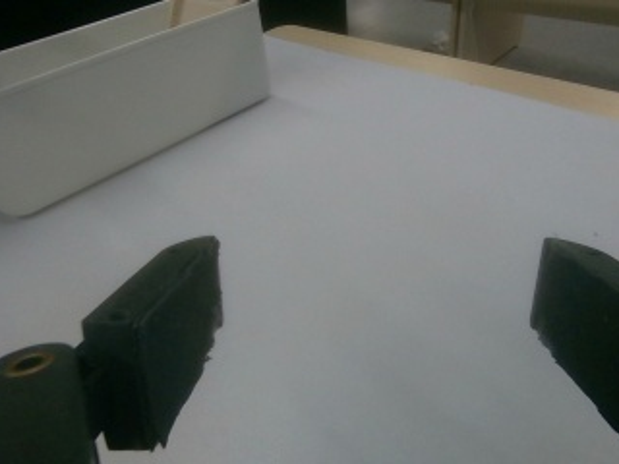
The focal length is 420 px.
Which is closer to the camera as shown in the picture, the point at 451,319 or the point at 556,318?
the point at 556,318

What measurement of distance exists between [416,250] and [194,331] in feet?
0.646

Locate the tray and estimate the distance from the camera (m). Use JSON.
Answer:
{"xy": [113, 107], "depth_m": 0.342}

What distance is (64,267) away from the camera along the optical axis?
0.296 m

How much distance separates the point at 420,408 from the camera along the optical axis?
0.188m

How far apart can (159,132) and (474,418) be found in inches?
12.96

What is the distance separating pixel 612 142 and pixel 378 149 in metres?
0.181

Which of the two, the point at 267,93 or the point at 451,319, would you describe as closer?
the point at 451,319

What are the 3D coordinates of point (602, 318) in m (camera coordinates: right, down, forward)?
(0.051, 0.015, 0.069)

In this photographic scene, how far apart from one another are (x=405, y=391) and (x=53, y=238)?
273 mm

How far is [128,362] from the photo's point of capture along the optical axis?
0.066m

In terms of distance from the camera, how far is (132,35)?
0.411 metres

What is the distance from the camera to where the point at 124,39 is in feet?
1.341

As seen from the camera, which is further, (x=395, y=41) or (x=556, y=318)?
(x=395, y=41)

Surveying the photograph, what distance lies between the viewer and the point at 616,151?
0.983ft

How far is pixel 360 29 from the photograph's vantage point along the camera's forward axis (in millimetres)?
2420

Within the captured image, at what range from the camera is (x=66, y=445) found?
48mm

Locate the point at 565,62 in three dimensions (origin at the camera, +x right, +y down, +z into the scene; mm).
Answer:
(1200, -793, 1875)
